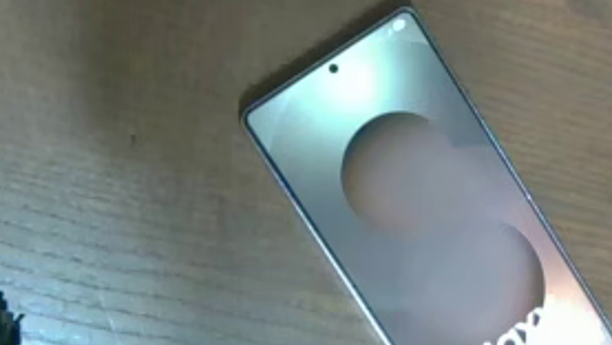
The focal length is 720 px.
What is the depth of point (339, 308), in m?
0.264
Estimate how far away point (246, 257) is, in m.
0.256
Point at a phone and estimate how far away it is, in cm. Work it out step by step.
Position in the image: (429, 235)
Endpoints: (353, 292), (523, 186)
Span in the image = sqrt((523 - 353)**2 + (292 - 186)**2) = 200 px
Physical span ~ 7.7 cm
Depth = focal length * physical span / span in the image = 720 * 7.7 / 200 = 27.7 cm
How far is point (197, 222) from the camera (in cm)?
25.3
